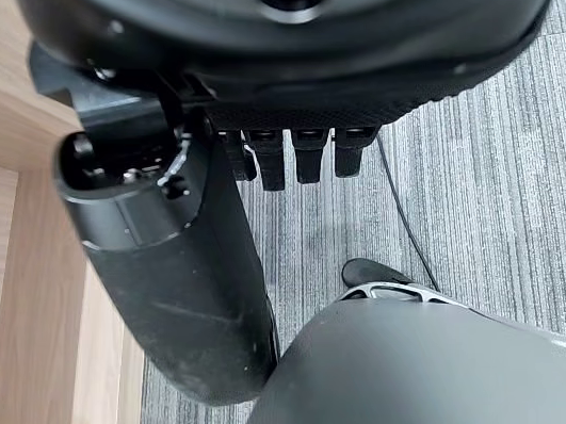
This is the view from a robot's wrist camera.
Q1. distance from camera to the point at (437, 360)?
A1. about 0.103 m

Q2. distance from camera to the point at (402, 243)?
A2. about 0.590 m

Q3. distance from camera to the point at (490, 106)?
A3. about 0.591 m

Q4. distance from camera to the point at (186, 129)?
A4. about 0.062 m

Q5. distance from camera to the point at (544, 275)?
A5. about 0.534 m

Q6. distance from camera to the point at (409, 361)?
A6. about 0.103 m

